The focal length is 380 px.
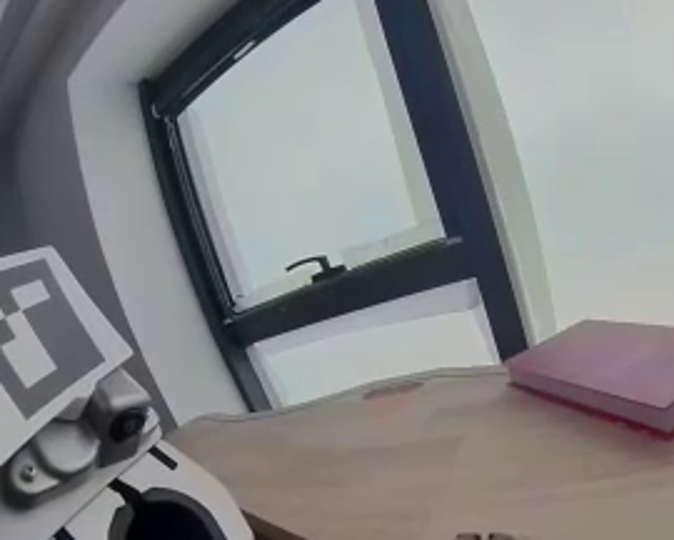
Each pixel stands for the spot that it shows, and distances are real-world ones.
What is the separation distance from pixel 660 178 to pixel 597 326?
0.50 meters

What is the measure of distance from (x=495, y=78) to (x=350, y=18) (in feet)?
1.38

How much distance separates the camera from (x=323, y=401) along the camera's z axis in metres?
0.70

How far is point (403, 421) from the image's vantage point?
1.494 ft

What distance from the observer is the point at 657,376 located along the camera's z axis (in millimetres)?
234

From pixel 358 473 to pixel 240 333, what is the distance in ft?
3.28

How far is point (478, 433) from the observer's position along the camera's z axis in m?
0.34

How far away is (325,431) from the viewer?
541 millimetres

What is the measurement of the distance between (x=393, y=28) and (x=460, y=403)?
0.82 metres

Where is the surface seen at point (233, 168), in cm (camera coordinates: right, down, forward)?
(-33.2, -31.9, 127.1)

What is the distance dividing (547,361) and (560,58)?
0.73 metres

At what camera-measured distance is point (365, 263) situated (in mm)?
1042

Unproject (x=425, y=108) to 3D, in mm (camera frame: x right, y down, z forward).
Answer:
(173, -357, 809)

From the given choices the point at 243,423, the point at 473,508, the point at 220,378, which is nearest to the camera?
the point at 473,508

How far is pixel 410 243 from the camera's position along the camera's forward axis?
988 mm

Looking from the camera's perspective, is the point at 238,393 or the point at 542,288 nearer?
the point at 542,288

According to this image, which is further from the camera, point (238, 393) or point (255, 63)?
point (238, 393)

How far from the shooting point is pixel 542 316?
807 mm

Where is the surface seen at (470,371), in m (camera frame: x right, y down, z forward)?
(0.194, 0.150, 0.525)

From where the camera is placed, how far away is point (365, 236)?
106.2cm

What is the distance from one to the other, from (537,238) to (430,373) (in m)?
0.45

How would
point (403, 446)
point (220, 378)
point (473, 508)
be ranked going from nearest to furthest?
1. point (473, 508)
2. point (403, 446)
3. point (220, 378)
